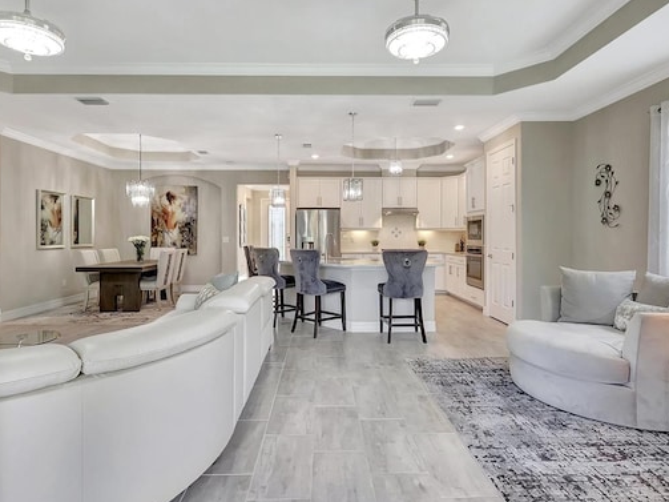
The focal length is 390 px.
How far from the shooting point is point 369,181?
824cm

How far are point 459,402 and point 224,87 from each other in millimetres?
3675

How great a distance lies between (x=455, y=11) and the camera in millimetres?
3042

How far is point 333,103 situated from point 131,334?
3.47 metres

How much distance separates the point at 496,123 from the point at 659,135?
199 cm

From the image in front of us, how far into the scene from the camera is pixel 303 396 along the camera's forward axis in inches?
120

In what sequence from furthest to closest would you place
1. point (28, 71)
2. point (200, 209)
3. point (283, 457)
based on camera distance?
point (200, 209)
point (28, 71)
point (283, 457)

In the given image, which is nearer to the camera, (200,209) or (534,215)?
(534,215)

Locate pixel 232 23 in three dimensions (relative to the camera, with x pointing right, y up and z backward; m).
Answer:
(-0.85, 1.88, -3.18)

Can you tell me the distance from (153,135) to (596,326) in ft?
19.3

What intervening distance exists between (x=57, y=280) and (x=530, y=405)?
288 inches

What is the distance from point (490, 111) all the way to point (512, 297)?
2396 millimetres

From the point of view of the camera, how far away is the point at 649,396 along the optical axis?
2487 mm

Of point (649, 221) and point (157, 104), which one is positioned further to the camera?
point (157, 104)

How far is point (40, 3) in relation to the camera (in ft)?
9.53

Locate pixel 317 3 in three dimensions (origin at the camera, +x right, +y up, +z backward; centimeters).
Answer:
(-13, 186, -289)

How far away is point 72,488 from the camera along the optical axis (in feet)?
4.29

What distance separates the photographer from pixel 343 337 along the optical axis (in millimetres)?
4792

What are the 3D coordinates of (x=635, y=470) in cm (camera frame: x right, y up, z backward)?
(157, -114, -210)

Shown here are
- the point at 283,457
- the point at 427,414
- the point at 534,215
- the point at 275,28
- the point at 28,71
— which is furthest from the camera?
the point at 534,215

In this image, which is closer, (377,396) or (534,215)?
(377,396)

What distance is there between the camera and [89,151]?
716cm

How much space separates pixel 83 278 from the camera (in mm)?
7390
